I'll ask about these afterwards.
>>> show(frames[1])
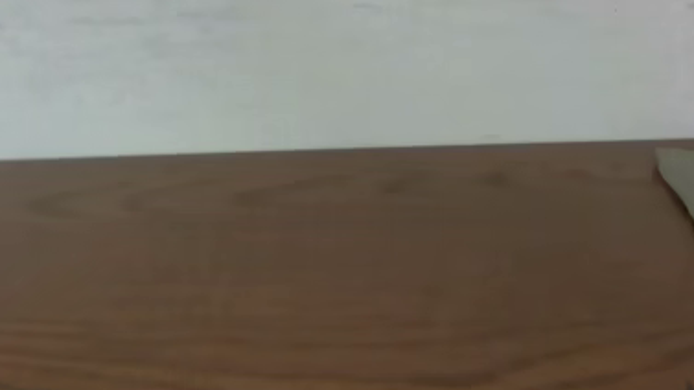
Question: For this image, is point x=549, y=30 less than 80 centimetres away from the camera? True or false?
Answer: True.

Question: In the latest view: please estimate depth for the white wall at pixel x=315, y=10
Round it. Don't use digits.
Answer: Fifty-seven centimetres.

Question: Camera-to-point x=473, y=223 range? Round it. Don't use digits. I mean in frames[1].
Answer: Forty-seven centimetres.

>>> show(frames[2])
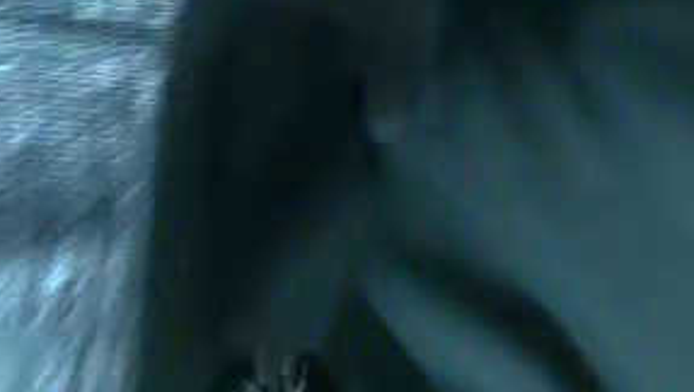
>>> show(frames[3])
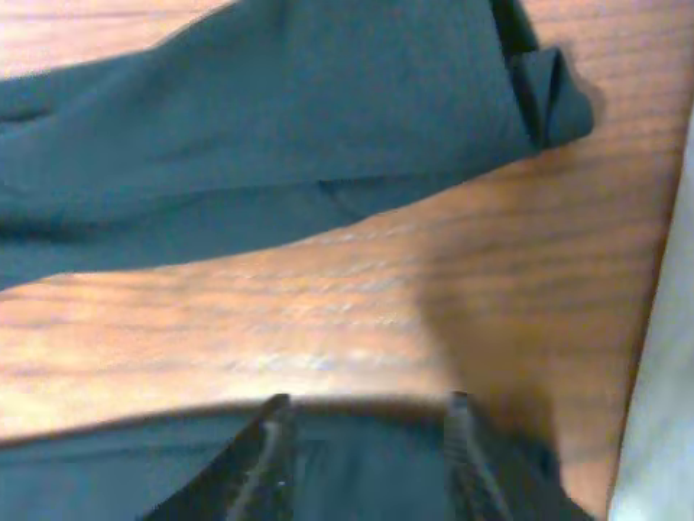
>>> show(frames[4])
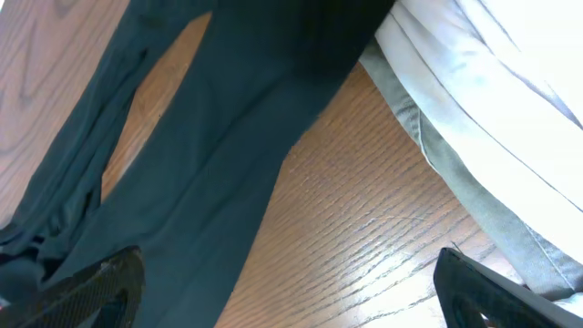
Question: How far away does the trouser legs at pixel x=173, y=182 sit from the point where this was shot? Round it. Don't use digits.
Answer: Twenty-seven centimetres.

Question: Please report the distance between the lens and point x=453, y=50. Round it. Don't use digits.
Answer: Fifteen centimetres.

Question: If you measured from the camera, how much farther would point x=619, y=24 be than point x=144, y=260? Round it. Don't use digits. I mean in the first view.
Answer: Ten centimetres.

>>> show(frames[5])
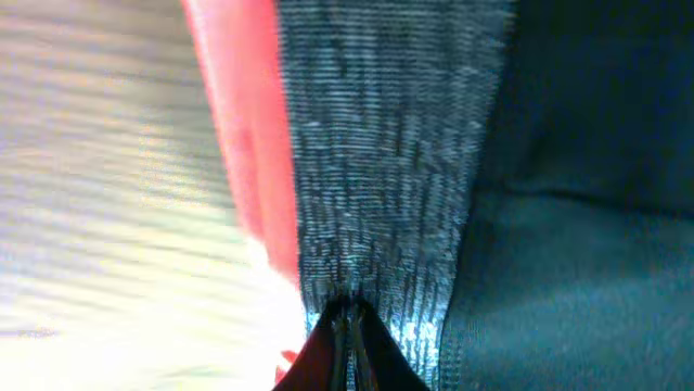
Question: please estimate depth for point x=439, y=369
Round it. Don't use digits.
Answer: Twelve centimetres.

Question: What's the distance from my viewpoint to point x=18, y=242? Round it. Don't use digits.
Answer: Ten centimetres.

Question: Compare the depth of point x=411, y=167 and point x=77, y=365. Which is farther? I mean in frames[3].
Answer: Point x=77, y=365.

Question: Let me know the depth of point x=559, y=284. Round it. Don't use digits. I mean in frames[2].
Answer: Nineteen centimetres.

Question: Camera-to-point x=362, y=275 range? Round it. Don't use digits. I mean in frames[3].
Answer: Fifteen centimetres.

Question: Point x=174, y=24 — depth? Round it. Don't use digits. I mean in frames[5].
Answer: Seven centimetres.

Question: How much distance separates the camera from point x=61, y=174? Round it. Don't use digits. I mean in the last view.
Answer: Nine centimetres.

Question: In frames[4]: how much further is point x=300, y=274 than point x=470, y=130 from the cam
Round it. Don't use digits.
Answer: Nine centimetres.

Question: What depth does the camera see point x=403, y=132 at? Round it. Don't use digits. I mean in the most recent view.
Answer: Eight centimetres.

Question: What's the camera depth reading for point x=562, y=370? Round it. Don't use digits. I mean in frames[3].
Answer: Thirteen centimetres.

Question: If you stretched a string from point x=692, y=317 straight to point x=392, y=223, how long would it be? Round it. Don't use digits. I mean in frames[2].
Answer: Seven centimetres.

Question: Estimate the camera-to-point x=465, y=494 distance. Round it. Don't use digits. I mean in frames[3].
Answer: Eight centimetres.

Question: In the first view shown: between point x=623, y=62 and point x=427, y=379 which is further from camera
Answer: Point x=623, y=62.

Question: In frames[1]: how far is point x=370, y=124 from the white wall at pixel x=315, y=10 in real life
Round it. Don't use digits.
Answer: Twelve centimetres.

